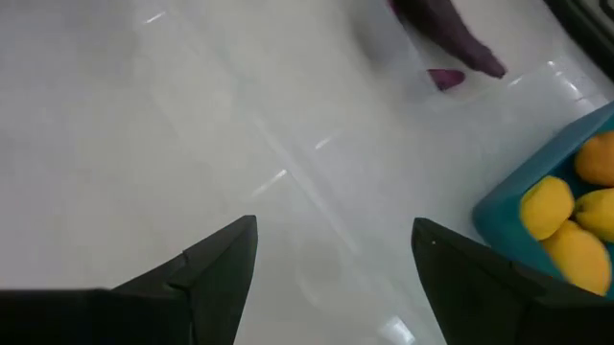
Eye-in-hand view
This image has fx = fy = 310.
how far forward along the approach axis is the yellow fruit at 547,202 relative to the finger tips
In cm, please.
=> Around 11.3 cm to go.
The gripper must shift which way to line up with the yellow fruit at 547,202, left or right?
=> Right, judging by the image.
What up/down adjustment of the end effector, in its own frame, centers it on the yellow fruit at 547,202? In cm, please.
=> Move 4.4 cm down.
